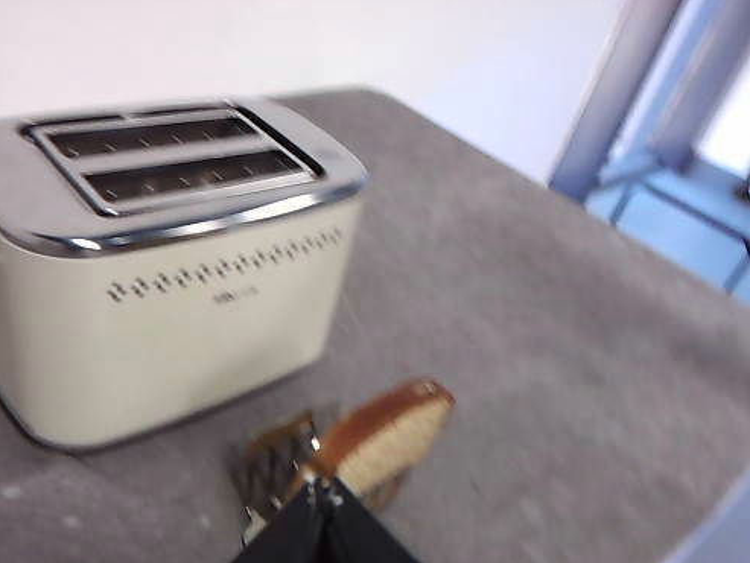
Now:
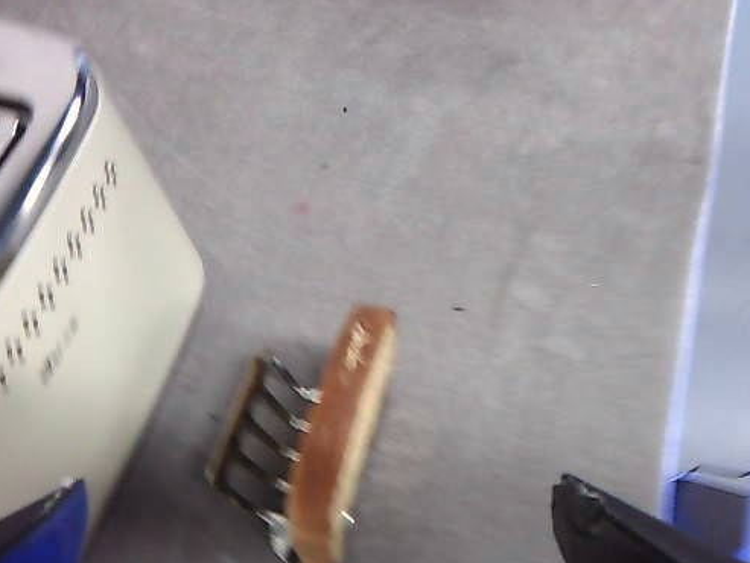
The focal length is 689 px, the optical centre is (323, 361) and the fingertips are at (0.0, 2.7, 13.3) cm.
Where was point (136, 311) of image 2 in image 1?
[280, 324]
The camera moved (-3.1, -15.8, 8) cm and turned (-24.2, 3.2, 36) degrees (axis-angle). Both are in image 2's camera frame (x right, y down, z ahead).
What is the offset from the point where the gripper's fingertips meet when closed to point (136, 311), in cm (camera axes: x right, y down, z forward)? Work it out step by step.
Match in image 1: (280, 324)
Lens distortion: small
With the camera's turn undone = (280, 324) rotated by (24.2, -3.2, -36) degrees = (125, 77)
Disparity in y = 77 − 311 = -234 px
Pixels from centre = 77 − 361 = -284 px
Depth = (focal length × move down − pixels from centre × move ahead) / disparity = (689 × (-15.8) − (-284) × 8) / (-234) = (-10886.2 − (-2272)) / (-234) = -8614.2 / (-234) = 36.8 cm
Right of the camera = (x − centre x) × depth / focal length = (136 − 323) × 36.8 / 689 = -10.0 cm
Down from the camera = (y − centre y) × depth / focal length = (311 − 361) × 36.8 / 689 = -2.7 cm
From the fingertips = (right, down, depth) − fingertips = (-10.0, -2.7, 36.8) − (0.0, 2.7, 13.3) = (-10.0, -5.4, 23.5) cm
Would closing now pinch that exact spot? no
